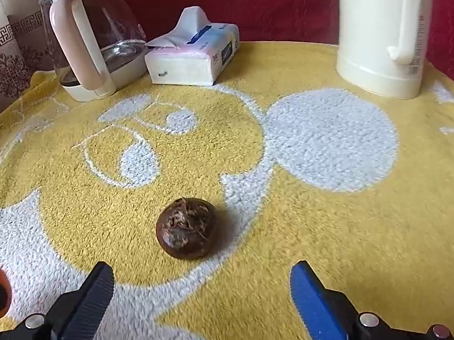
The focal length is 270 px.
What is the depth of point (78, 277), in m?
0.177
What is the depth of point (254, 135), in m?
0.240
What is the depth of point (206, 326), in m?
0.142
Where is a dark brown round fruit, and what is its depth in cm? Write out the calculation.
Location: (187, 228)
Endpoints: (185, 259), (188, 198)
Span in pixels = √((188 − 185)² + (259 − 198)²) = 61 px
Actual span ≈ 3.8 cm
Depth = focal length × actual span ÷ span in pixels = 270 × 3.8 ÷ 61 = 16.8 cm
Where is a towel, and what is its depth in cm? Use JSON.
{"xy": [359, 236], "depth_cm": 15.9}
